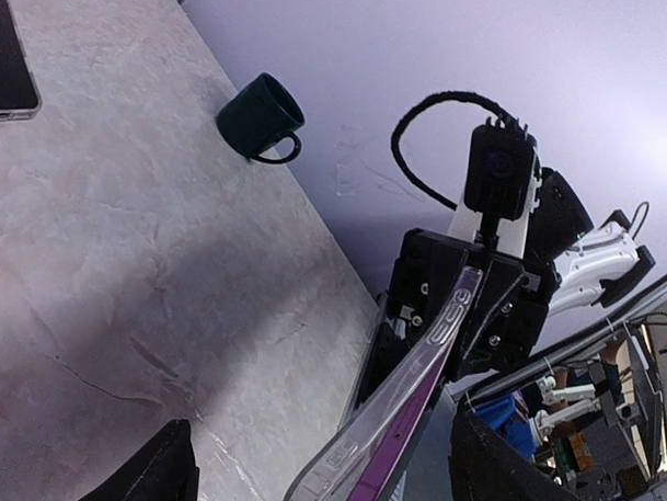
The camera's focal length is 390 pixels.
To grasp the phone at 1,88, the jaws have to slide left.
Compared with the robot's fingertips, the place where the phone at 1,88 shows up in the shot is higher.
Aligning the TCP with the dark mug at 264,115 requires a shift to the left.
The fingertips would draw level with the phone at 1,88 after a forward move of 16.0 centimetres.
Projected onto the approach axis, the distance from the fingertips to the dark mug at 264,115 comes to 41.4 centimetres.
